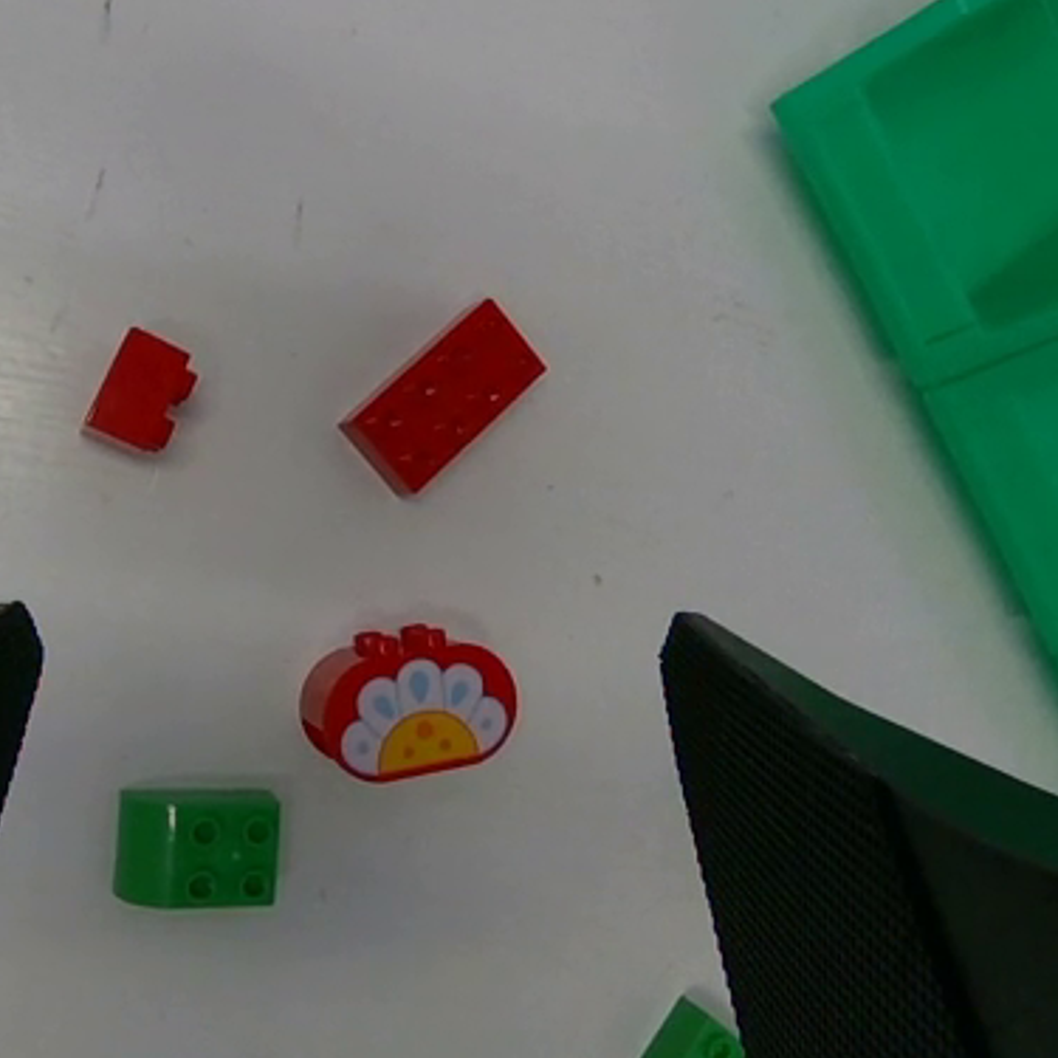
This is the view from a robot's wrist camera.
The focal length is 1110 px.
In the camera's view, which way would the red lego @ (427, 416) need to slide to line up with the small green brick @ (196, 847): left or right?
[a] right [b] left
Answer:
b
If the image were displayed upside down on a monitor, which of the small green brick @ (196, 847) or the red lego @ (427, 416) would a viewer see further down the screen?
[a] the small green brick [b] the red lego
Answer:
b
Mirror the photo across its vertical centre line. From the small green brick @ (196, 847), which way is the red lego @ (427, 416) now, right or left?
[a] right [b] left
Answer:
b
If a level laser beam moves downward across the image from its top, which of the red lego @ (427, 416) or the small green brick @ (196, 847) does it cross first?
[a] the red lego [b] the small green brick
Answer:
a
